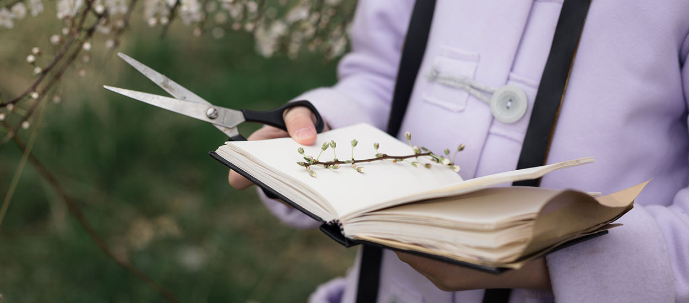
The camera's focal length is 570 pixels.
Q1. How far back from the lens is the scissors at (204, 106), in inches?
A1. 17.2 inches

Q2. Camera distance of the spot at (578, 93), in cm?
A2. 42.6 centimetres

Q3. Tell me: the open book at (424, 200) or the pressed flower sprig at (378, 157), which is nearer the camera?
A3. The open book

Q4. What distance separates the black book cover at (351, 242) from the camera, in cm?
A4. 35.9 centimetres

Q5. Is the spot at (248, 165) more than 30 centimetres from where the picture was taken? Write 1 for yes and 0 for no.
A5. 1

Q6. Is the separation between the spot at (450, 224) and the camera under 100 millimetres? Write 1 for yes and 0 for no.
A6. 0

